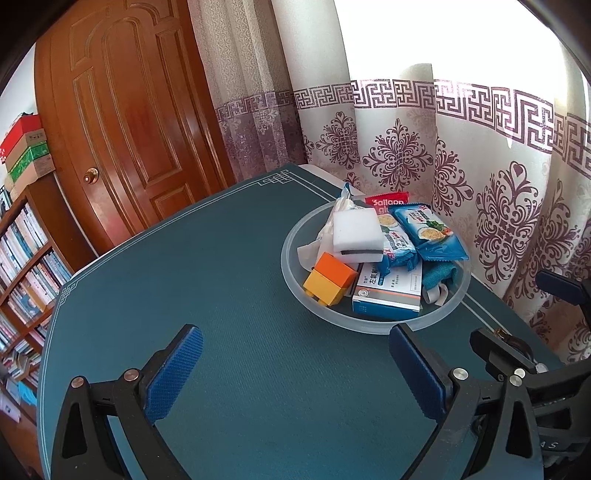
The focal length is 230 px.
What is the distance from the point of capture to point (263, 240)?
35.3 cm

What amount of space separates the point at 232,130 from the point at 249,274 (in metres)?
0.435

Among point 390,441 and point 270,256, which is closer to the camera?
point 390,441

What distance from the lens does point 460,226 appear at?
26.1 centimetres

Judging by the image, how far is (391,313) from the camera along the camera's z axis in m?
0.188

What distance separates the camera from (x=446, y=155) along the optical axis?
229 millimetres

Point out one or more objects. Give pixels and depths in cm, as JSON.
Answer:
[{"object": "teal worktop", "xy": [229, 280], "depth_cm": 30.2}]

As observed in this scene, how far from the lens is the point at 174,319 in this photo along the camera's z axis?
0.265 m

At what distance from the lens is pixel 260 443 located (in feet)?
0.486

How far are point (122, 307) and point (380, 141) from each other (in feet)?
1.680

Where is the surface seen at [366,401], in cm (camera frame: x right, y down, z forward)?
(5.9, 12.3, 16.3)

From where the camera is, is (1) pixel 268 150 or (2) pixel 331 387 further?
(1) pixel 268 150

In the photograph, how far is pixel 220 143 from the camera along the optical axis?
874mm

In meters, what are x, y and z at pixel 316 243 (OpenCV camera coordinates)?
(0.020, -0.017, 0.247)

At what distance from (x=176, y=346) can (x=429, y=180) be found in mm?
441

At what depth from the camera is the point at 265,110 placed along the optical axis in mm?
476

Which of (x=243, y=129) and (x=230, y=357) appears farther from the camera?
(x=243, y=129)

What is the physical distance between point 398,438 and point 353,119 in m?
0.569
